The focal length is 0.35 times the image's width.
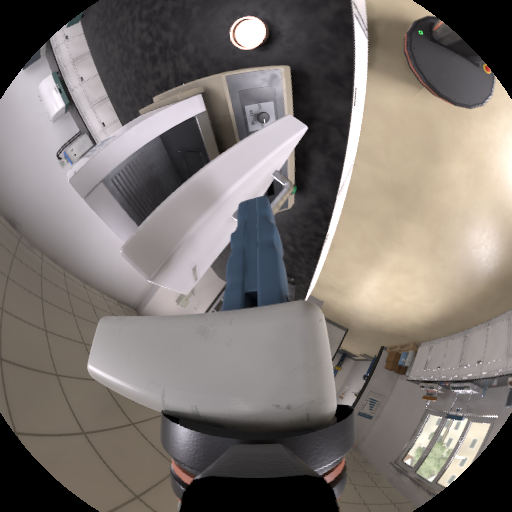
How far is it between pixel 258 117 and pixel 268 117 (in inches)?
0.99

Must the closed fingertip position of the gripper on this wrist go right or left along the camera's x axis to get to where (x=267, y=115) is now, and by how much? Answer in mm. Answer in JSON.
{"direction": "right", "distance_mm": 28}

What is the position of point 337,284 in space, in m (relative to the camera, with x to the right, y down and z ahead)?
(1.329, 0.465, 2.720)

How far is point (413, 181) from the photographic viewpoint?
892 mm

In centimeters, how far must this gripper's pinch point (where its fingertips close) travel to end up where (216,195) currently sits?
6.1

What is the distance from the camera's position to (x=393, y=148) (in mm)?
829

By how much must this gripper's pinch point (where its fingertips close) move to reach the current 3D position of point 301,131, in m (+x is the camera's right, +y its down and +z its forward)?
(0.077, -0.176, 0.116)

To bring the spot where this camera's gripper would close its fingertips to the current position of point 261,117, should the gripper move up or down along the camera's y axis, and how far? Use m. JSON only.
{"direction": "up", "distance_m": 0.297}

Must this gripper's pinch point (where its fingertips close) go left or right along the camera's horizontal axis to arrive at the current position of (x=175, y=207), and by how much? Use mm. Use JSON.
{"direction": "left", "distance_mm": 76}

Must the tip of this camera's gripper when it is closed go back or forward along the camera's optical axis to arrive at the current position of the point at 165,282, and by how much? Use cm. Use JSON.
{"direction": "forward", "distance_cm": 5.0}

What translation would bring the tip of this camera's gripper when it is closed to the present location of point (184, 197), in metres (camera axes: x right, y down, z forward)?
(-0.069, -0.023, 0.029)

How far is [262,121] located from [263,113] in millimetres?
22

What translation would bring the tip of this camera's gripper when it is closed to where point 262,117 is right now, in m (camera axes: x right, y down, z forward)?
(0.016, -0.298, 0.212)

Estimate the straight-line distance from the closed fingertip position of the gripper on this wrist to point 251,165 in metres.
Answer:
0.095

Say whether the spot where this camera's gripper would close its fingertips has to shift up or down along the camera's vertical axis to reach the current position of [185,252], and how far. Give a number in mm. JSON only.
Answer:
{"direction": "down", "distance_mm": 30}

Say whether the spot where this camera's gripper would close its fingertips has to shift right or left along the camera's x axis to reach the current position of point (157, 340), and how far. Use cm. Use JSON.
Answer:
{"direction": "left", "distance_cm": 3.9}

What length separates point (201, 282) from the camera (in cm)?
617.5

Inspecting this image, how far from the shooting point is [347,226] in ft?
5.578

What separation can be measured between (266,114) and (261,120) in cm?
2.0

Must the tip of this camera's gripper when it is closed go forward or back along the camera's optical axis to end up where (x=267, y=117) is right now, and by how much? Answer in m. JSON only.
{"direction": "forward", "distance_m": 0.214}
